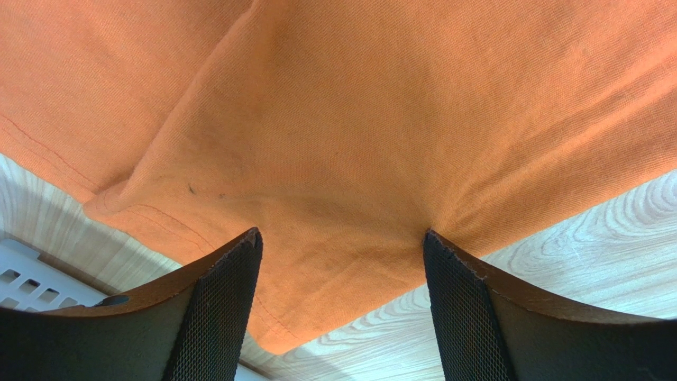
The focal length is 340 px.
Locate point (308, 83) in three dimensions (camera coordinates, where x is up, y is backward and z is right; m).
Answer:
(0.037, -0.115, -0.012)

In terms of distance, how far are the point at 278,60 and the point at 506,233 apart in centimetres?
10.8

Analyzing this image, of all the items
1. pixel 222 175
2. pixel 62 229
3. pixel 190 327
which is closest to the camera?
pixel 190 327

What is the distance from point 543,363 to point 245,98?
111 millimetres

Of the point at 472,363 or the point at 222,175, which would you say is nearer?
the point at 472,363

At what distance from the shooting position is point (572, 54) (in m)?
0.097

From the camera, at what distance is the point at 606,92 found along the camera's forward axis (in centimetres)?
10.2

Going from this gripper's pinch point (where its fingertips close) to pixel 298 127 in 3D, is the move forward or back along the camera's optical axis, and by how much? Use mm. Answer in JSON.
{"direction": "back", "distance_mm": 24}

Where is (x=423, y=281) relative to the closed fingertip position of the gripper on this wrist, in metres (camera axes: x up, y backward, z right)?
(-0.022, -0.012, 0.039)

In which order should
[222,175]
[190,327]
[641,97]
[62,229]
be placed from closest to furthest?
[190,327], [641,97], [222,175], [62,229]

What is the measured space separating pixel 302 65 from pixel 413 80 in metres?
0.036

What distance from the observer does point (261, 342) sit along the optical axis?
211 millimetres

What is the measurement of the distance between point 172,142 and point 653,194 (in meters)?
0.181

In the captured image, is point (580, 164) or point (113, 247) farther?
point (113, 247)

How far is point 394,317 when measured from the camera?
0.193 meters

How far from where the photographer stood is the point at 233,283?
110 millimetres

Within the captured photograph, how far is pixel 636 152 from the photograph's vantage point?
0.363 ft

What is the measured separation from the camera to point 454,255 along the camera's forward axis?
111mm

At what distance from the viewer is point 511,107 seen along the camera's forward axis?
0.360 feet

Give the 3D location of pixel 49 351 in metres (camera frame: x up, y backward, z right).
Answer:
(-0.021, -0.046, -0.040)

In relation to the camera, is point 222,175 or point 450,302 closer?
point 450,302

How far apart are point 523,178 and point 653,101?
42mm

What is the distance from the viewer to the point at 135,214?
0.162m

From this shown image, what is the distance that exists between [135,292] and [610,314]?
0.334 feet

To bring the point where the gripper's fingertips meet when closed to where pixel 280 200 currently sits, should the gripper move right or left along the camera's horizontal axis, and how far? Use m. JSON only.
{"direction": "left", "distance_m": 0.026}

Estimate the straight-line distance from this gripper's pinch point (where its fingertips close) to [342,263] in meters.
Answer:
0.021

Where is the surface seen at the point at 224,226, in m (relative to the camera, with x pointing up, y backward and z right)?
(-0.015, -0.163, -0.056)
